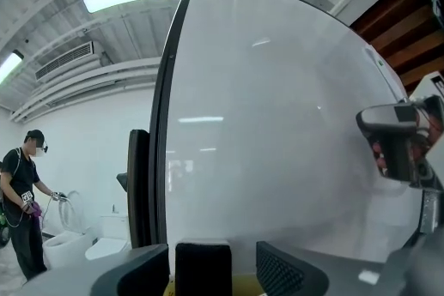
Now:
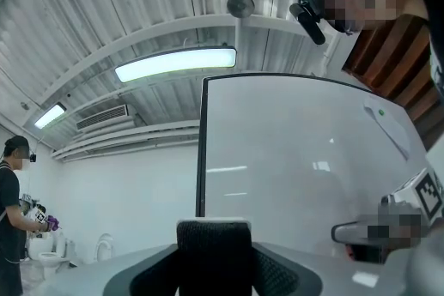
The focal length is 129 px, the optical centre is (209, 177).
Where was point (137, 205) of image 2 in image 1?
[105, 156]
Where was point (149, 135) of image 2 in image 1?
[117, 76]
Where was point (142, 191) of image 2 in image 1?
[109, 140]
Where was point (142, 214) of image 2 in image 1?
[110, 165]
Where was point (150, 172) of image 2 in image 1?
[118, 118]
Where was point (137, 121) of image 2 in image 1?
[104, 60]
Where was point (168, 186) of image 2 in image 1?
hidden
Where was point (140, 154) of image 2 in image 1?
[106, 100]
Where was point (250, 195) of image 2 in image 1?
[238, 60]
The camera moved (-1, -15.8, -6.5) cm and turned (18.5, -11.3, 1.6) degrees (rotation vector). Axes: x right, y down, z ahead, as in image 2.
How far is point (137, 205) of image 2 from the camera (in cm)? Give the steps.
In image 1: (105, 156)
Lens distortion: too large to triangulate
Estimated depth: about 179.0 cm
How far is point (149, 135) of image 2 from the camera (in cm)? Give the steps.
In image 1: (117, 76)
Lens distortion: too large to triangulate
Estimated depth: about 186.2 cm
